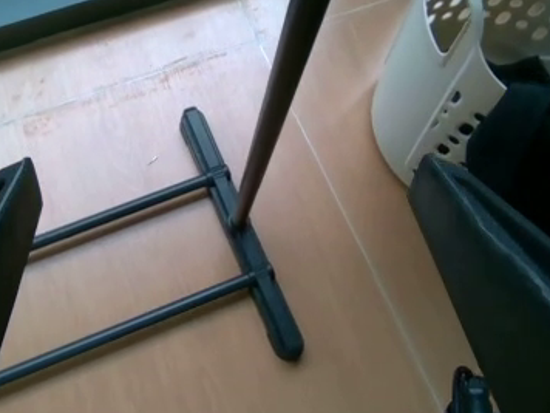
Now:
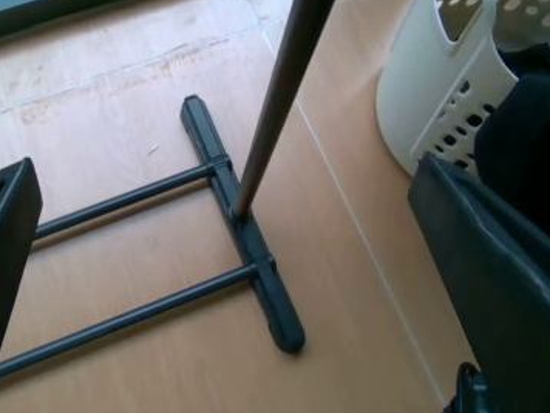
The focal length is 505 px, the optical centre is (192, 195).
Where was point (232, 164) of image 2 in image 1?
[231, 174]
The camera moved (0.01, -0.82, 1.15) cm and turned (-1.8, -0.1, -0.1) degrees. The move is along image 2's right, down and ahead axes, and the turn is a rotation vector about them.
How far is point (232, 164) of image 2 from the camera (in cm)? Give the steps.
Match in image 1: (231, 174)
Lens distortion: small
Without the rotation = (231, 174) rotated by (1.8, 0.1, 0.1) degrees = (232, 158)
Shift in y = 158 - 164 = -6 px, too small to triangulate
Depth by eye ≈ 76.2 cm
